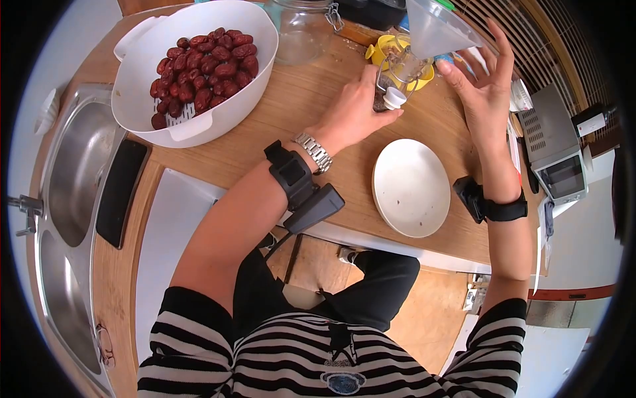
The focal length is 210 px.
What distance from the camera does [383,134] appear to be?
0.311 m

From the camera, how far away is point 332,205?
8.81 inches

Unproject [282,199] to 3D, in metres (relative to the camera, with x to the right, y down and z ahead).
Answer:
(-0.037, 0.007, 0.214)

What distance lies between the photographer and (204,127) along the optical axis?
16.0cm

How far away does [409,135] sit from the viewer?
12.72 inches

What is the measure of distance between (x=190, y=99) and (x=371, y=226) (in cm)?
32.4

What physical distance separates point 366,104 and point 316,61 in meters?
0.179

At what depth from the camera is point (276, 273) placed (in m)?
0.922

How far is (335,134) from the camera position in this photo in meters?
0.216

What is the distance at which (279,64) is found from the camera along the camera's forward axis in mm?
293

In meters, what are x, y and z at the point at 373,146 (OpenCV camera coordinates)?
(0.087, -0.072, 0.303)

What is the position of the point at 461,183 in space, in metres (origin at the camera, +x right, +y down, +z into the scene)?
(0.192, -0.012, 0.223)

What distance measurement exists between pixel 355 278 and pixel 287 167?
979 mm

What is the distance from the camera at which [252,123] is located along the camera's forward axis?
26.9 centimetres

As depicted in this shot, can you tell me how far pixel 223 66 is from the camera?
0.227 m
